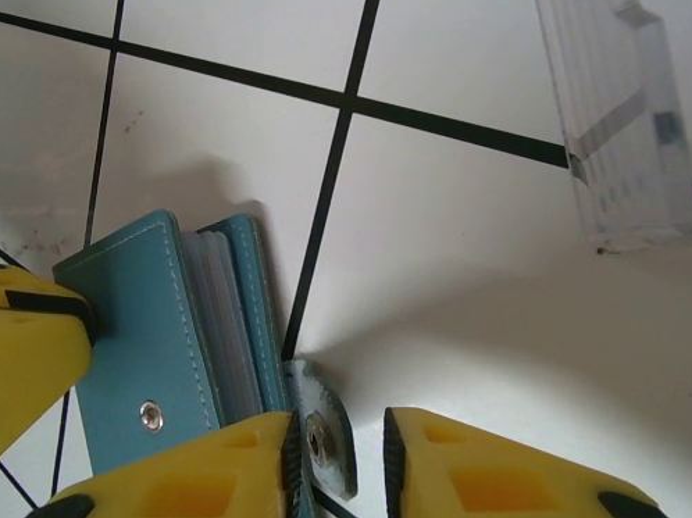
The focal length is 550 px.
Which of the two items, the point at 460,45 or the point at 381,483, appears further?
the point at 381,483

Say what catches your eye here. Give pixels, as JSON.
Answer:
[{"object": "clear card holder", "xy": [637, 78]}]

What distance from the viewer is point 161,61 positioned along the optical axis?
167mm

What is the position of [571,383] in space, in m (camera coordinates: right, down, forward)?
(0.044, 0.024, 0.108)

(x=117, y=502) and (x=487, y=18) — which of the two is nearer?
(x=117, y=502)

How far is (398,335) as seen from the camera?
0.13 metres

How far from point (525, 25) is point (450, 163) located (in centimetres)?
3.0

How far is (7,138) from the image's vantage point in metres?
0.23

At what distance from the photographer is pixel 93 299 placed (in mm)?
161

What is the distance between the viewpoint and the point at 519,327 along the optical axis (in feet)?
0.37

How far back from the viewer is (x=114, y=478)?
6.8 centimetres

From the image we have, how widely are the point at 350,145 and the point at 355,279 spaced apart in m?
0.03

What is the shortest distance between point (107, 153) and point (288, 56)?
85 mm

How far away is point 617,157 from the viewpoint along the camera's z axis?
0.10 meters

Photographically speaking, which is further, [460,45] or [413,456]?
[460,45]

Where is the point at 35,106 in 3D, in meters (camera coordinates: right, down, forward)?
(-0.125, -0.061, 0.213)

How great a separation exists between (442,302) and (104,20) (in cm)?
15.1

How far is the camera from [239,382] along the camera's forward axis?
14.1cm
